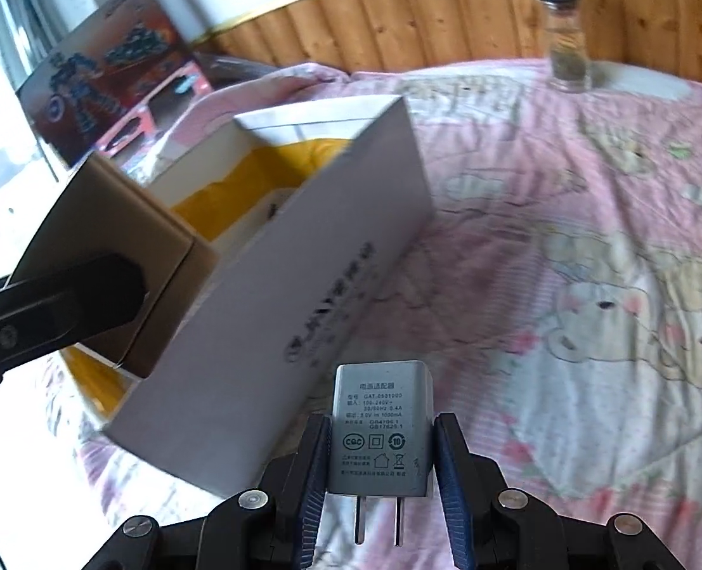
Of the two, pixel x=286, y=71 and pixel x=214, y=369, which is closest to the camera?

Pixel x=214, y=369

Guess how far pixel x=266, y=540 is from the lens.

0.067 m

Between pixel x=94, y=117 and pixel x=266, y=540, what's the distance?

1.120 m

Report the depth difference of pixel x=94, y=117 with respect to pixel x=204, y=416.

0.610 m

